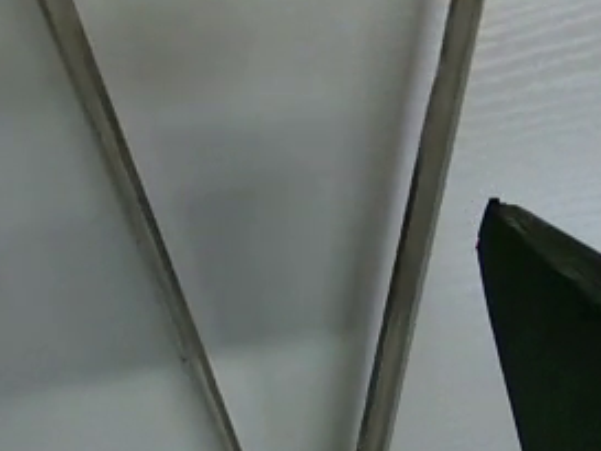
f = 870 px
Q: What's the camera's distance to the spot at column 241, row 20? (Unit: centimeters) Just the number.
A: 20
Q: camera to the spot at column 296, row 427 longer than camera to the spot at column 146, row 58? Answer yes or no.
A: yes
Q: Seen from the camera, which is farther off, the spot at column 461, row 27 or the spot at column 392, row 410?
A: spot at column 392, row 410
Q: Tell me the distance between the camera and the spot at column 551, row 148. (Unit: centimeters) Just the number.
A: 21
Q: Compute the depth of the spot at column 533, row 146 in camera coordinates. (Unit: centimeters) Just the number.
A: 21
